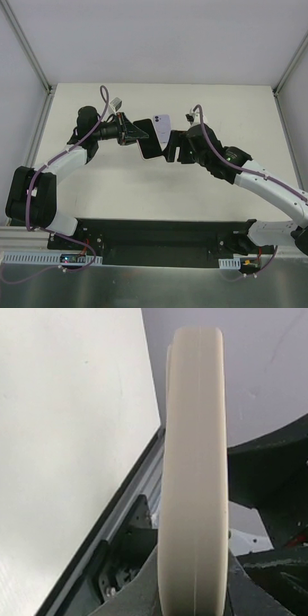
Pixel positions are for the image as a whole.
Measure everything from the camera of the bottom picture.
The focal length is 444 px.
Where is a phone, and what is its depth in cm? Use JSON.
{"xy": [194, 505], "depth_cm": 8.2}
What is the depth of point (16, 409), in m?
0.405
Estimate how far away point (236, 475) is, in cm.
29.8
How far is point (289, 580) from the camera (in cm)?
22.9
